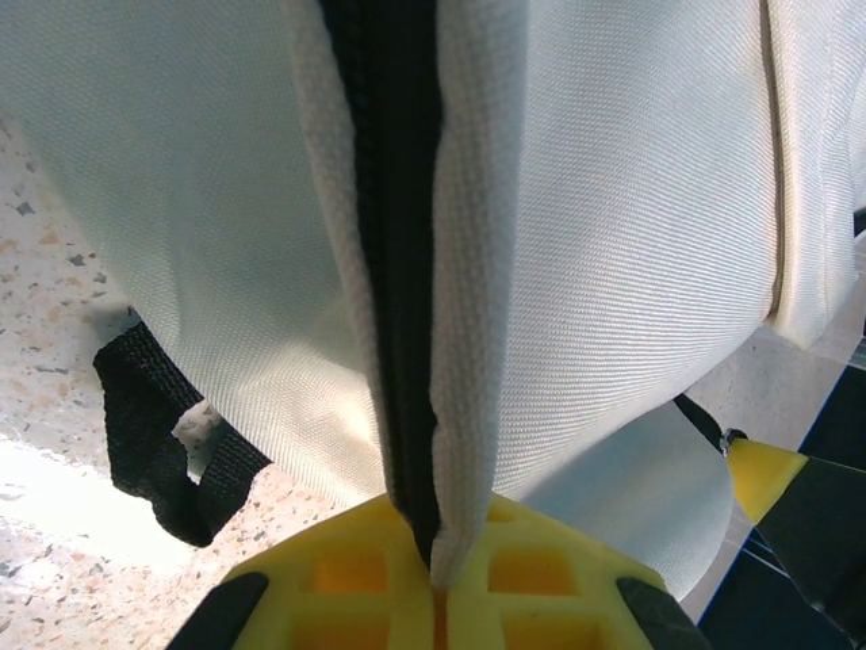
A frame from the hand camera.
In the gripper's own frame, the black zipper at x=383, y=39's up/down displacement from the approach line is 74 millimetres up.
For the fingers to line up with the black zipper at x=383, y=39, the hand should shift 5 millimetres to the left.
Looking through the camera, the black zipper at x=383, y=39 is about 45 millimetres away.
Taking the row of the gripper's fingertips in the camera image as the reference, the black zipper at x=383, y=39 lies above it.
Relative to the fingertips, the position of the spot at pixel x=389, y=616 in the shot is lower.
